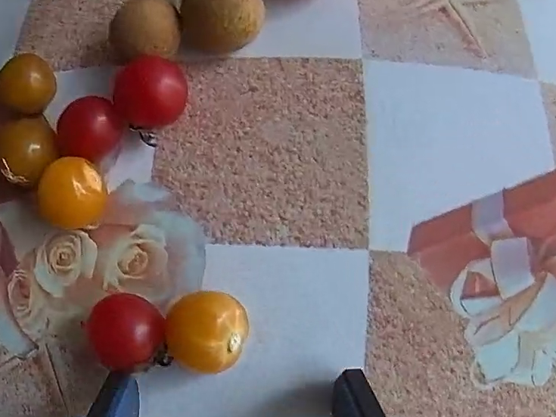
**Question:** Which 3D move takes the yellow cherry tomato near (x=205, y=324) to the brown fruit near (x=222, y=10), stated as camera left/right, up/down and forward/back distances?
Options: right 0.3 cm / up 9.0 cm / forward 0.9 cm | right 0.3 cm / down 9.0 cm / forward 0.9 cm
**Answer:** right 0.3 cm / up 9.0 cm / forward 0.9 cm

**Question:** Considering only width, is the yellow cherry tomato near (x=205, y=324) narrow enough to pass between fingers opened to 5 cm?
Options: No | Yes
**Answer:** Yes

